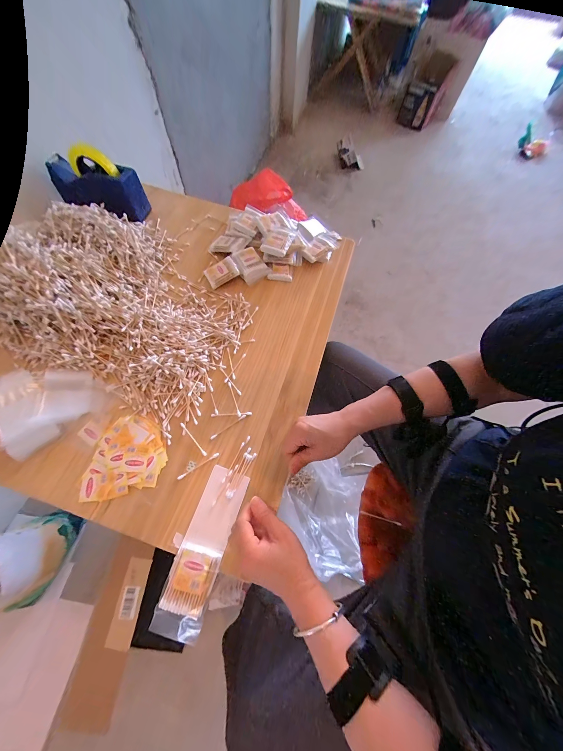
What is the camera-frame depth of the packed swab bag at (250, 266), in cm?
59.9
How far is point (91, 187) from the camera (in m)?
0.574
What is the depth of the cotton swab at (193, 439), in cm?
43.7
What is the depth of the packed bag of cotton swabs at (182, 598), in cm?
35.3
